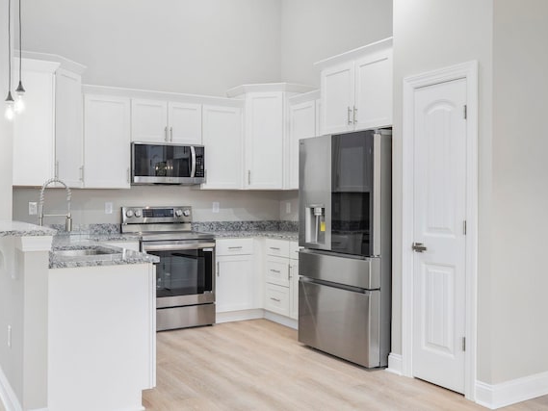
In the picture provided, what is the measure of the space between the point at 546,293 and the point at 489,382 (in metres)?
0.76

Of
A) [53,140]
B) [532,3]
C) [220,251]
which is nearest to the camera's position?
[532,3]

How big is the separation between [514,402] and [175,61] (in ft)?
15.2

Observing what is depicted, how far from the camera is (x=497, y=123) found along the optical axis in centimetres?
339

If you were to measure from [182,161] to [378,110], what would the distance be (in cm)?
218

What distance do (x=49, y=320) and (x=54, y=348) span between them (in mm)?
158

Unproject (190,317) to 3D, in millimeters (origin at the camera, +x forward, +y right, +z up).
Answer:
(5403, -814, -1085)

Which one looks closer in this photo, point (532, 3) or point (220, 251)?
point (532, 3)

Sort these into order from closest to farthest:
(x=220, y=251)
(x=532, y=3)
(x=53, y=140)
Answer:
(x=532, y=3) < (x=53, y=140) < (x=220, y=251)

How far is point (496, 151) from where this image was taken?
3.39 metres

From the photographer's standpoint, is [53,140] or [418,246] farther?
[53,140]

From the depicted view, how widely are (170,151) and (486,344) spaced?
137 inches

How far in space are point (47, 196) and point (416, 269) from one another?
354 centimetres

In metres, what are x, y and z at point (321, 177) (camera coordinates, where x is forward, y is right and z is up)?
(4.51, 0.38, 0.23)

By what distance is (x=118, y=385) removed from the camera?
312cm

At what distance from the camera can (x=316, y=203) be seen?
14.9 feet

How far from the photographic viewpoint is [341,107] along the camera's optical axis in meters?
4.76

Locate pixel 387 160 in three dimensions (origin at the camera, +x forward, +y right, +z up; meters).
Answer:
(4.08, 0.83, 0.33)

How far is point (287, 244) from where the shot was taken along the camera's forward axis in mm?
5448

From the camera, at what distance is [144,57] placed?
593 centimetres

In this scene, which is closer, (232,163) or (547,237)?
(547,237)

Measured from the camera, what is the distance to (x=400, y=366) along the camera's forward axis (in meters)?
3.98

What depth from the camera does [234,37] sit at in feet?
21.2
